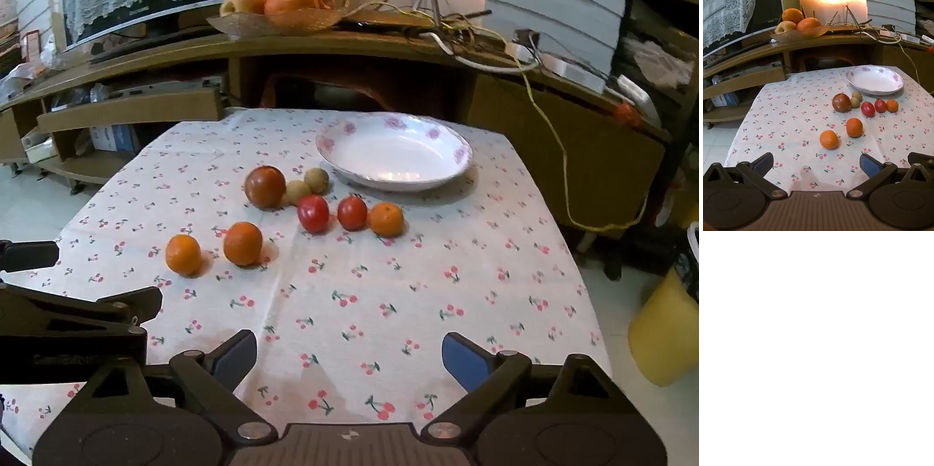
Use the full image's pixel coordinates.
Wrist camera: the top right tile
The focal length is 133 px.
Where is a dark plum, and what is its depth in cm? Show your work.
Pixel: (840, 102)
Endpoints: (837, 94), (846, 112)
Apparent size = √((846 - 837)² + (112 - 94)²) = 20 px
Physical size ≈ 4.6 cm
Depth = focal length × physical size / apparent size = 133 × 4.6 / 20 = 30.6 cm
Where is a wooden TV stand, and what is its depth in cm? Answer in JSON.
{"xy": [798, 46], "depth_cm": 41.6}
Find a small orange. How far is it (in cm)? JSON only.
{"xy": [892, 105], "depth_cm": 27.2}
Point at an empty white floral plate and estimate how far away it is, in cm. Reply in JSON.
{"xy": [875, 82], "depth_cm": 38.2}
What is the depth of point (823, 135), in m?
0.23
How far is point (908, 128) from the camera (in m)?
0.24
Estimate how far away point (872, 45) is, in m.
0.54
